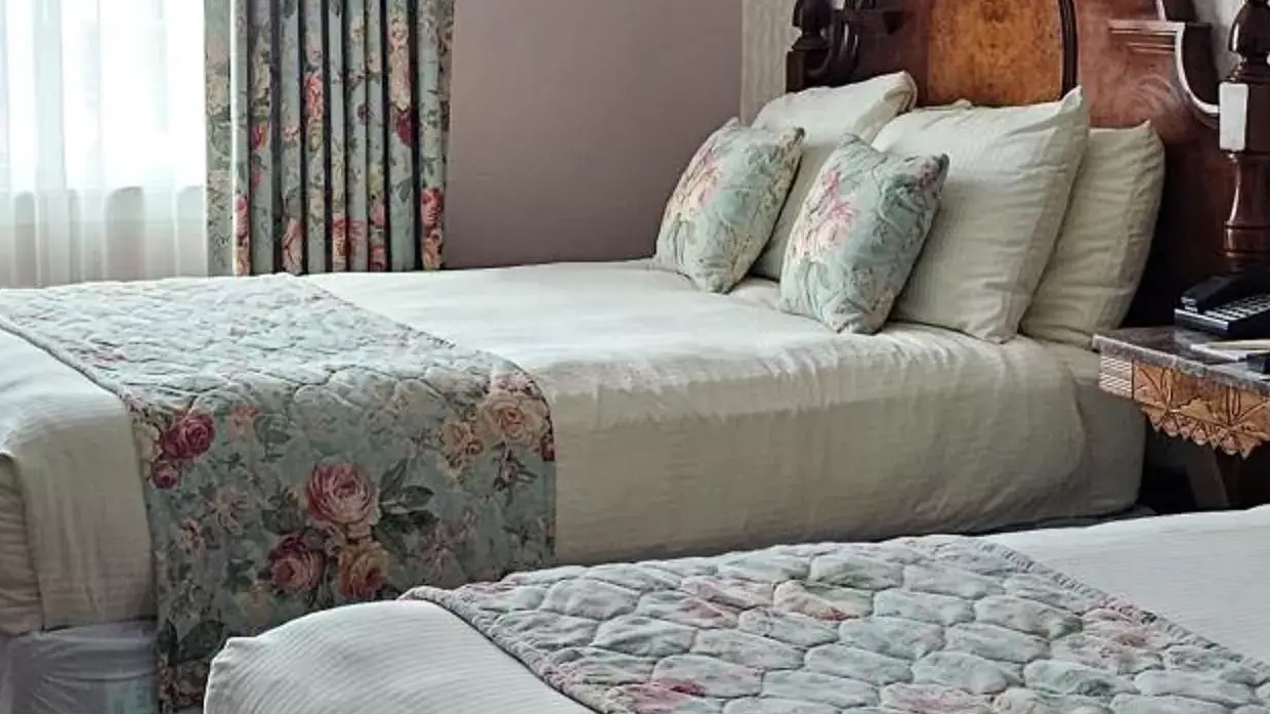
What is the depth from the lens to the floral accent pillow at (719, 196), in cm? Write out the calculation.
Opposite edges: (762, 124), (692, 286)
Actual size across the view ≈ 34.2 cm
Size in pixels = √((762 − 692)² + (286 − 124)²) = 176 px
Focal length ≈ 2830 px
Depth = focal length × actual size ÷ size in pixels = 2830 × 34.2 ÷ 176 = 549.9 cm
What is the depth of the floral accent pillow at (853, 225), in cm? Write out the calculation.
Opposite edges: (905, 154), (830, 330)
Actual size across the view ≈ 33.9 cm
Size in pixels = √((905 − 830)² + (330 − 154)²) = 191 px
Depth = focal length × actual size ÷ size in pixels = 2830 × 33.9 ÷ 191 = 502.3 cm
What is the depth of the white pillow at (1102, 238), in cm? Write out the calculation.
Opposite edges: (1143, 123), (1066, 348)
Actual size across the view ≈ 41.6 cm
Size in pixels = √((1143 − 1066)² + (348 − 123)²) = 238 px
Depth = focal length × actual size ÷ size in pixels = 2830 × 41.6 ÷ 238 = 494.7 cm
